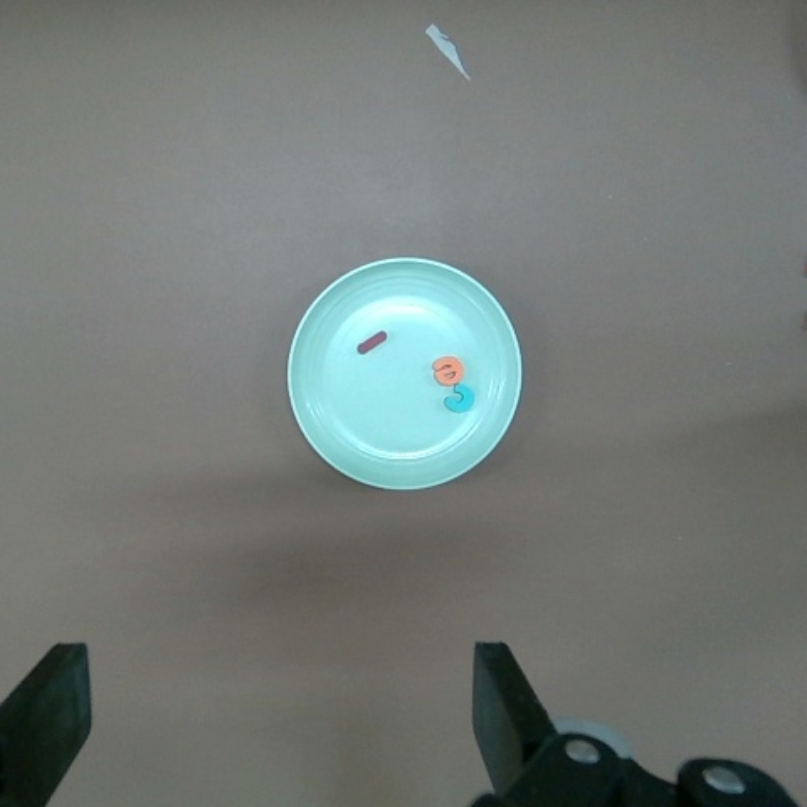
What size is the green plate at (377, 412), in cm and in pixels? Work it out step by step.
True size ≈ 19.6 cm
Opposite edges: (288, 373), (520, 373)
Apparent size = 520 − 288 = 232 px
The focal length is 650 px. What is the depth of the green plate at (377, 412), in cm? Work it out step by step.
Depth = focal length × true size ÷ apparent size = 650 × 19.6 ÷ 232 = 54.9 cm
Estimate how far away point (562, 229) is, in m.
0.556
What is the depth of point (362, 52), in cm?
54.3
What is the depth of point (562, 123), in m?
0.545
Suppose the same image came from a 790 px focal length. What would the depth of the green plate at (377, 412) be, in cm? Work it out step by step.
Depth = focal length × true size ÷ apparent size = 790 × 19.6 ÷ 232 = 66.7 cm
